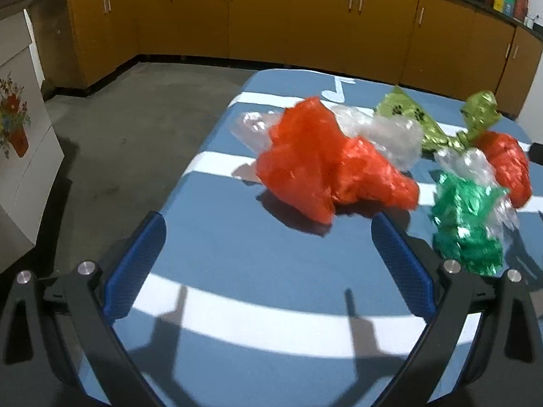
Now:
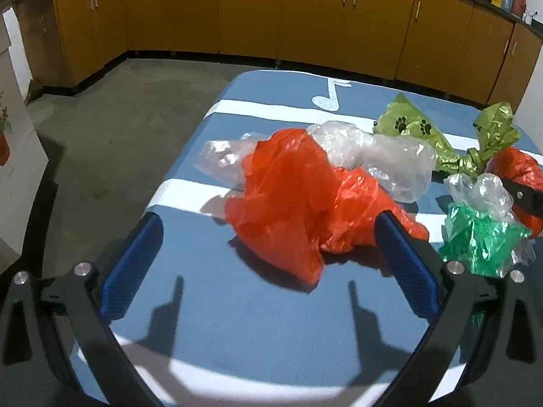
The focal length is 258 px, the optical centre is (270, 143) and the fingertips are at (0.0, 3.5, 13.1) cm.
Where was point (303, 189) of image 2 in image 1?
[319, 142]
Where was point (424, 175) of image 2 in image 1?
[415, 145]
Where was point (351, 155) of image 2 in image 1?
[354, 131]
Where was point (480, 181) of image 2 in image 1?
[465, 154]
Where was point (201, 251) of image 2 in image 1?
[233, 205]
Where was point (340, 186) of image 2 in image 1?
[346, 147]
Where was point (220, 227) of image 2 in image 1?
[248, 187]
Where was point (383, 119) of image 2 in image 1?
[382, 107]
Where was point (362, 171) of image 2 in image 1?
[362, 138]
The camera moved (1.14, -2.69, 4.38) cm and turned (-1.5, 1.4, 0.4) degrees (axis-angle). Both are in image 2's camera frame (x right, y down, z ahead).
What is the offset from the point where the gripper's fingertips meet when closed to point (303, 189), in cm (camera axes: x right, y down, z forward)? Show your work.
In image 1: (319, 142)
Lens distortion: small
Corrected for the turn = (319, 142) rotated by (1.5, -1.4, -0.4) degrees = (312, 135)
Parallax in y = 135 - 189 = -54 px
Pixels from centre = 135 - 143 = -8 px
Depth = (focal length · move down - pixels from centre · move ahead) / parallax = (258 · (-2.69) - (-8) · 4.38) / (-54) = (-694.02 - (-35.04)) / (-54) = -658.98 / (-54) = 12.2 cm
Right of the camera = (x - centre x) · depth / focal length = (303 - 270) · 12.2 / 258 = 1.6 cm
Down from the camera = (y - centre y) · depth / focal length = (189 - 143) · 12.2 / 258 = 2.2 cm
From the fingertips = (right, down, depth) - fingertips = (1.6, 2.2, 12.2) - (0.0, 3.5, 13.1) = (1.6, -1.3, -0.9) cm
If I closed now, would that point be between the fingertips? maybe
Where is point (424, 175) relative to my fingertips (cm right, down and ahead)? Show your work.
In image 1: (415, 145)
Lens distortion: too large to triangulate
Depth by eye ≈ 16.2 cm
Right of the camera ≈ 11.1 cm
Down from the camera ≈ 2.3 cm
From the fingertips = (right, down, depth) - fingertips = (11.1, 2.3, 16.2) - (0.0, 3.5, 13.1) = (11.1, -1.2, 3.1) cm
If I closed now, would that point be between the fingertips? no
